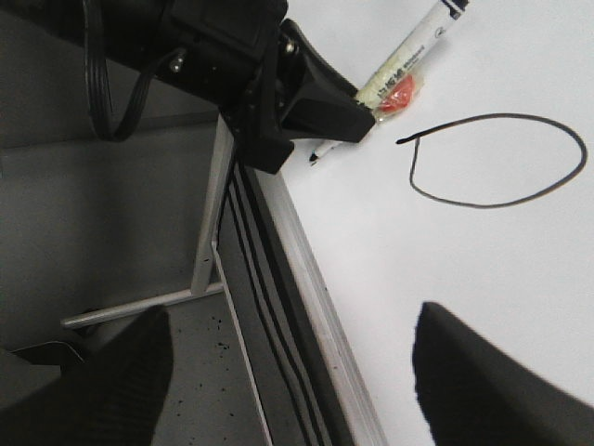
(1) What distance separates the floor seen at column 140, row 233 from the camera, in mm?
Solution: The depth is 1253 mm.
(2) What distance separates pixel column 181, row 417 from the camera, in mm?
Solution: The depth is 1076 mm.
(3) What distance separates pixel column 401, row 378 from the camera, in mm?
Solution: The depth is 269 mm.
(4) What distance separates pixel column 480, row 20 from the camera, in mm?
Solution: The depth is 285 mm.
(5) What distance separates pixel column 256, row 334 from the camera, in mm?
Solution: The depth is 577 mm.
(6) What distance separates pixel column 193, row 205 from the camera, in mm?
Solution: The depth is 1335 mm.
